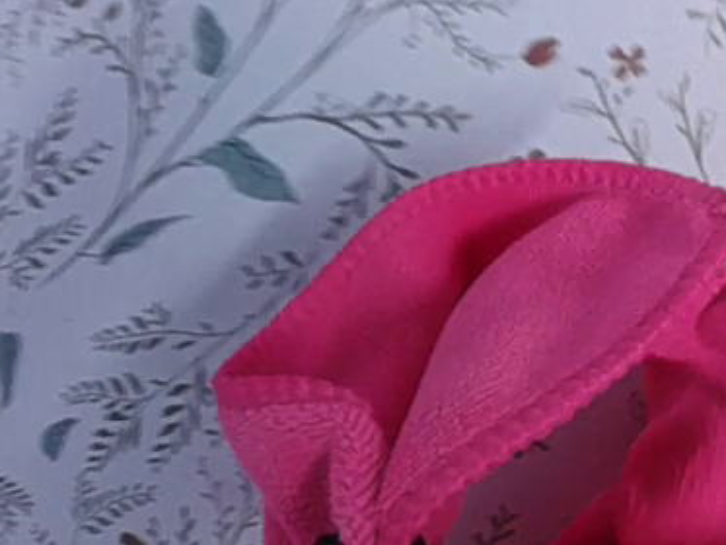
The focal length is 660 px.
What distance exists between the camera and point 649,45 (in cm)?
17.6

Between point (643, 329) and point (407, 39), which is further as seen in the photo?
point (407, 39)

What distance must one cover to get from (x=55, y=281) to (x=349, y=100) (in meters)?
0.13

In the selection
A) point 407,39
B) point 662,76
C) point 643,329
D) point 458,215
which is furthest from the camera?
point 407,39

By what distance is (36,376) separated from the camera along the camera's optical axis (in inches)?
9.16

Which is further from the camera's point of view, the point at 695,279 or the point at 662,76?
the point at 662,76

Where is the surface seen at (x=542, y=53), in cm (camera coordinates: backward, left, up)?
(-18.6, -5.4, 6.5)

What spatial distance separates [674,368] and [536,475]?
50mm

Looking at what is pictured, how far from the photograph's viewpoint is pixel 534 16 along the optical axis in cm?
18.8

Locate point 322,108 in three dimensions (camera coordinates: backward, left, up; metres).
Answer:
(-0.207, 0.013, 0.052)

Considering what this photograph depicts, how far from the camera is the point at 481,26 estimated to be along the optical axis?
19.3 cm

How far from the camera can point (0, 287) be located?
9.59 inches

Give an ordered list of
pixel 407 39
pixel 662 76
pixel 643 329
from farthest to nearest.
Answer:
pixel 407 39
pixel 662 76
pixel 643 329

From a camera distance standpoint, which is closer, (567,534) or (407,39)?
(567,534)

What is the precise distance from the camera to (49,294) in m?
0.23

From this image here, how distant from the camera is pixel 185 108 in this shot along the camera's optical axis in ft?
0.73

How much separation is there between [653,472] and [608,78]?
111 millimetres

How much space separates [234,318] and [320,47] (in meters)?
0.09

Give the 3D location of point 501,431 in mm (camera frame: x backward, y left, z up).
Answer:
(-95, -20, -24)

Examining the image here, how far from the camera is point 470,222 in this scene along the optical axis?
0.15 meters

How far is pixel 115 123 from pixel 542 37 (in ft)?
0.51

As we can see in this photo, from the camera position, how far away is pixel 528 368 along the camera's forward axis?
106mm

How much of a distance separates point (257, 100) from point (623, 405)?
0.15 metres
